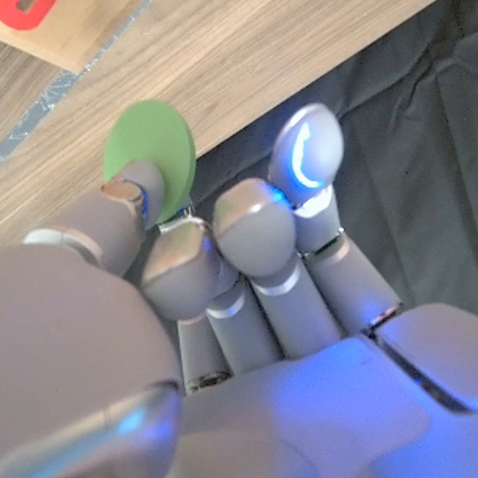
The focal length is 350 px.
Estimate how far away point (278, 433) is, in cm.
6.7
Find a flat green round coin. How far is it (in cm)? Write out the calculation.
Location: (149, 144)
Endpoints: (117, 121), (190, 194)
Span in pixels = sqrt((190 - 117)^2 + (194 - 121)^2) = 103 px
Real span: about 3.4 cm
Depth = focal length * real span / span in pixels = 350 * 3.4 / 103 = 11.6 cm
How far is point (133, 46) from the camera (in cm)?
32.0
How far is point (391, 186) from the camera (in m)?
0.496
